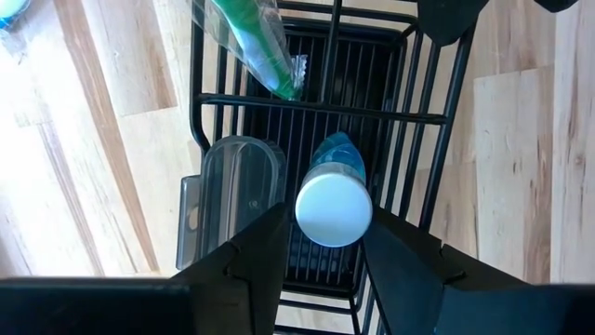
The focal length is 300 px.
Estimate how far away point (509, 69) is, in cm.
16.9
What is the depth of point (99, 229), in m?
0.216
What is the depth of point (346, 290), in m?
0.200
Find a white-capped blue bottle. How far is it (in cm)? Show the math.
Location: (332, 201)
Opposite edges: (297, 198), (365, 184)
Apparent size = √((365 - 297)² + (198 - 184)²) = 69 px
True size ≈ 2.0 cm
Distance = focal length × true size / apparent size = 300 × 2.0 / 69 = 8.7 cm
